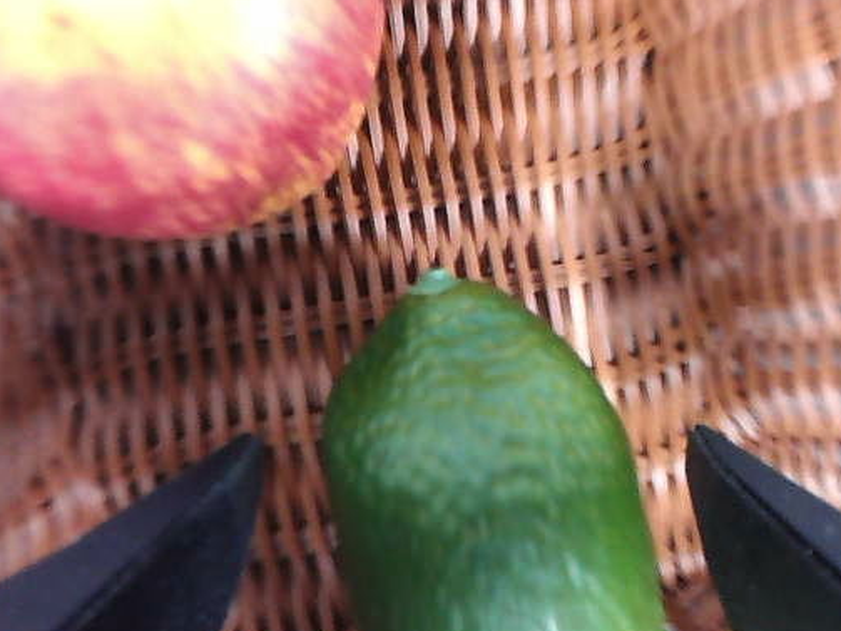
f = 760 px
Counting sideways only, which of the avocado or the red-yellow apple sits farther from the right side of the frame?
the red-yellow apple
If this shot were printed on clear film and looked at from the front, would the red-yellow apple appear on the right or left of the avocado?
left
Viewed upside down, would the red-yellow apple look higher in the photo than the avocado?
no
